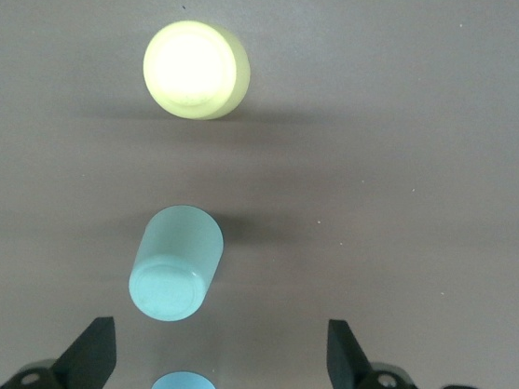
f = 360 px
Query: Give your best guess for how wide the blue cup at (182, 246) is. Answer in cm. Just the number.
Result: 6.2
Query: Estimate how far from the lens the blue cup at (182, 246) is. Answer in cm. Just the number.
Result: 27.4
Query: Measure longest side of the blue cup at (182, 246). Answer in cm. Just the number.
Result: 10.0
